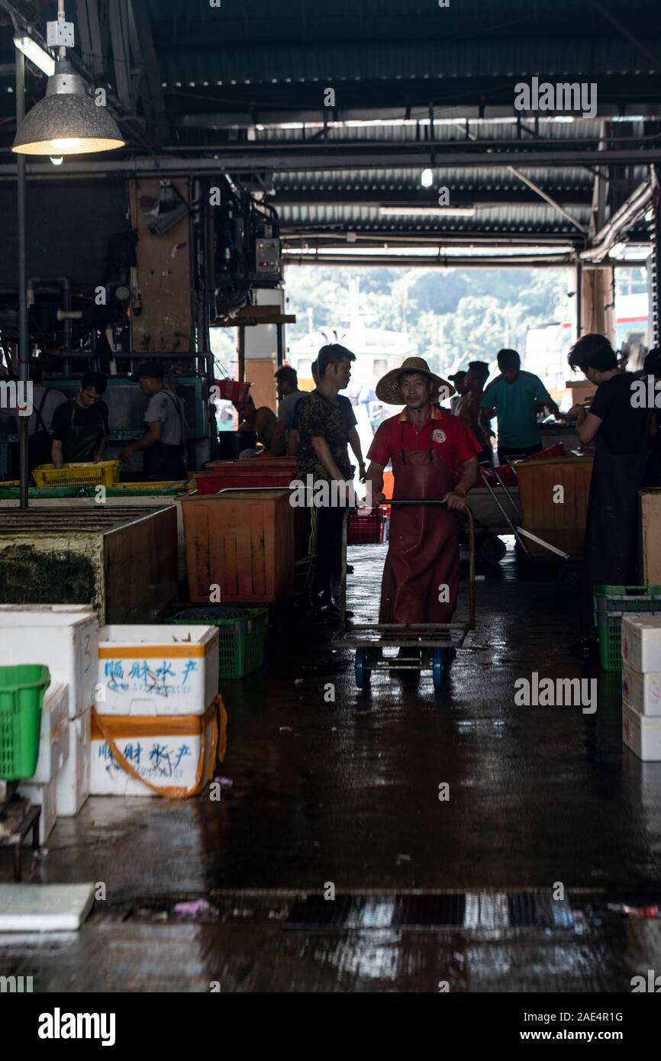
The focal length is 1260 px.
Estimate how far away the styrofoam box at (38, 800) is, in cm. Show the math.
Endpoints: (35, 783), (44, 846)
Actual size ~ 23.6 cm
Size in pixels = sqrt((44 - 35)**2 + (846 - 783)**2) = 64 px
Distance from the camera = focal length * actual size / size in pixels = 1260 * 23.6 / 64 = 464.6 cm
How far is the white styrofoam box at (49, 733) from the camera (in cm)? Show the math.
Endpoints: (61, 684), (45, 784)
Actual size ~ 38.3 cm
Size in pixels = sqrt((61 - 45)**2 + (784 - 684)**2) = 101 px
Distance from the camera = focal length * actual size / size in pixels = 1260 * 38.3 / 101 = 477.8 cm
